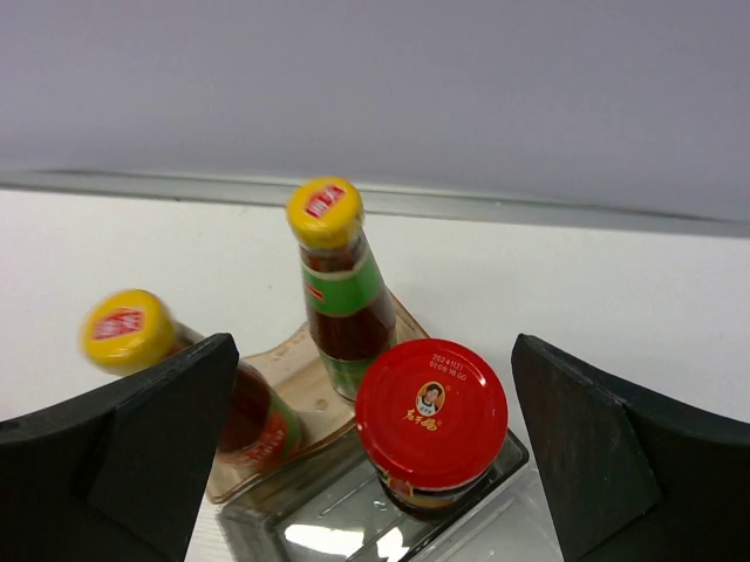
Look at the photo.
| sideways offset of the tray near (293, 368) from fingertips | 59 mm left |
| the squat red-lidded jar offset from gripper (L/R) | 25 mm right |
| the squat red-lidded jar along-axis distance ahead of gripper | 9 mm |
